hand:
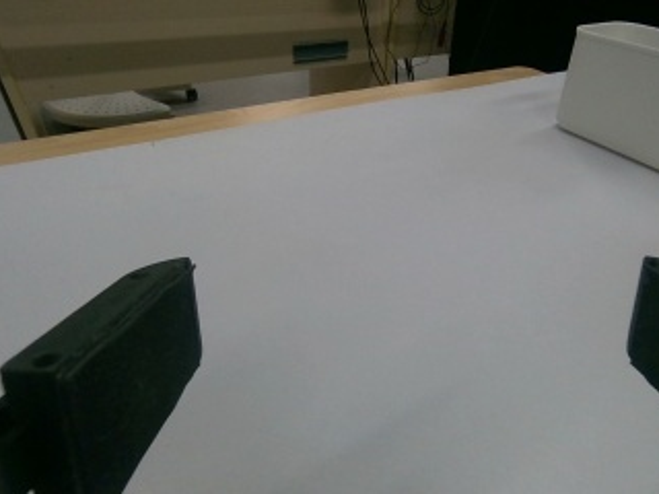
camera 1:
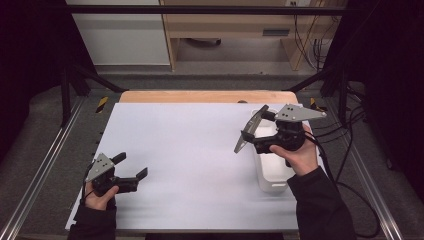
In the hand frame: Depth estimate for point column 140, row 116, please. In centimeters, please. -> ~174.1 centimetres.
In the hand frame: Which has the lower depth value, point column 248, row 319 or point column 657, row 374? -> Point column 657, row 374.
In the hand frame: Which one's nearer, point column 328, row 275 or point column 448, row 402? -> Point column 448, row 402.
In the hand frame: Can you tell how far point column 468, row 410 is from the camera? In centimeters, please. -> ~18.8 centimetres.
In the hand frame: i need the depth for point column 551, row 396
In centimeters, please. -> ~19.3 centimetres.
